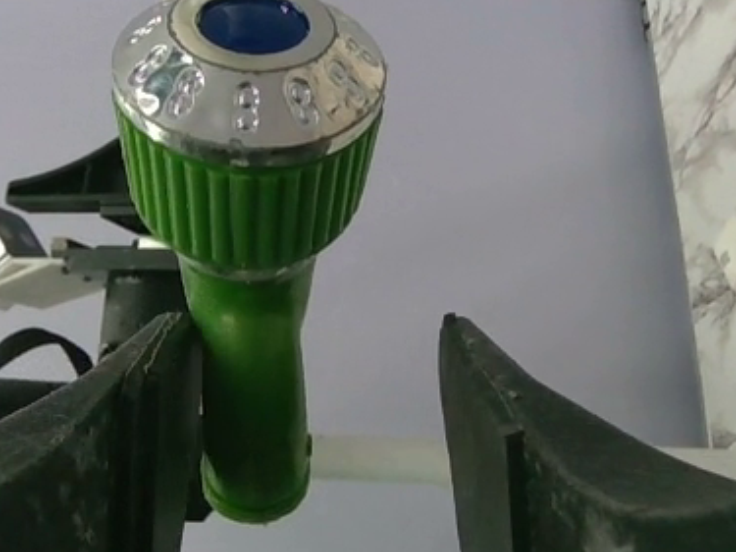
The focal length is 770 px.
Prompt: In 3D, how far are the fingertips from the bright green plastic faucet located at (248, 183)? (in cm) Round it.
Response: Approx. 6 cm

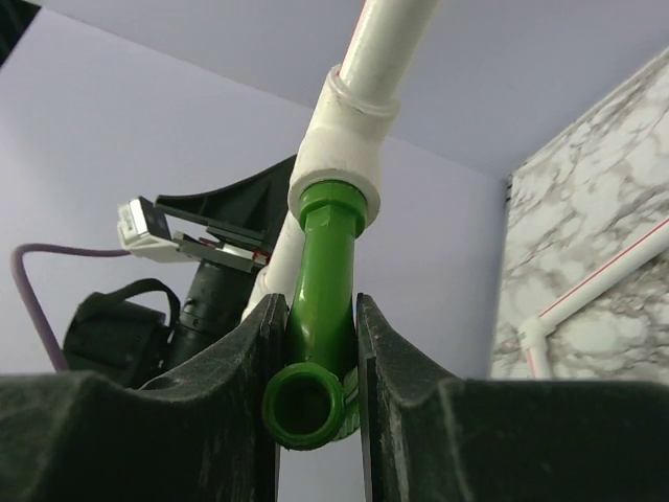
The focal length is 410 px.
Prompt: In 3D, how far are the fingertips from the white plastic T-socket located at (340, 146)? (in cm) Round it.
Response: Approx. 6 cm

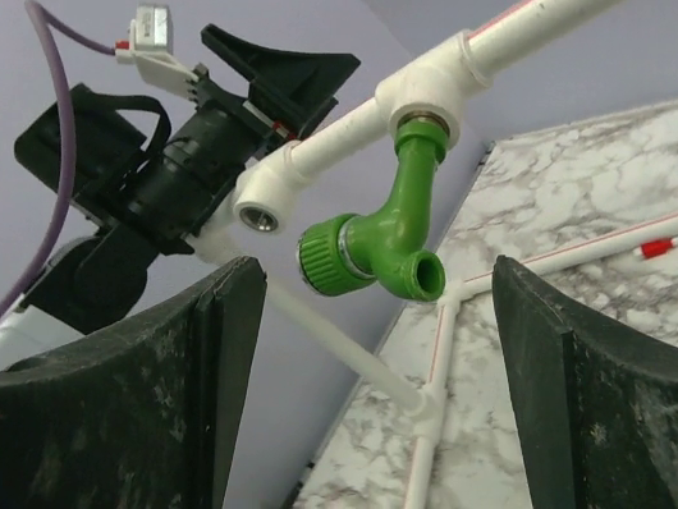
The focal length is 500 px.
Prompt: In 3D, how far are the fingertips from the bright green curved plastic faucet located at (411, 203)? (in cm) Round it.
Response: Approx. 8 cm

